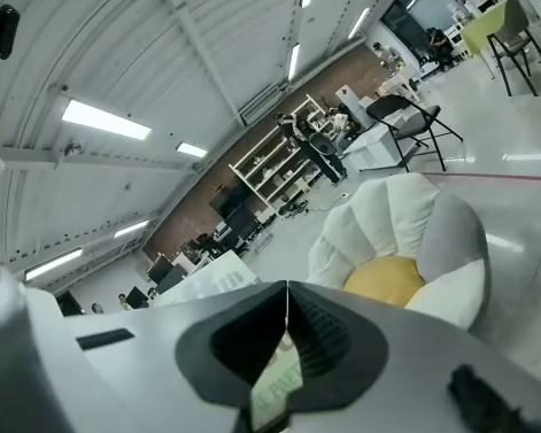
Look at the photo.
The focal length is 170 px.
the camera and the spot at (172, 105) less than 12 feet apart?
(A) Yes (B) No

(A) Yes

Please determine how far apart the spot at (268, 94) and the spot at (224, 43) are.
(A) 8.6 feet (B) 5.0 feet

(A) 8.6 feet

Tell me the distance from the viewpoint to the spot at (162, 64).
(A) 5.2 feet (B) 7.9 feet

(A) 5.2 feet

What's the camera's distance to the spot at (224, 43)?
(A) 3.6 feet (B) 6.3 feet

(B) 6.3 feet

Which of the spot at (132, 170) or the spot at (445, 148) is the shorter distance from the camera?
(A) the spot at (445, 148) (B) the spot at (132, 170)

(A) the spot at (445, 148)

Distance to the spot at (268, 94) exceeds distance to the spot at (131, 194) by how much?
(A) 5.1 feet (B) 10.8 feet (C) 1.2 feet (D) 2.4 feet

(D) 2.4 feet

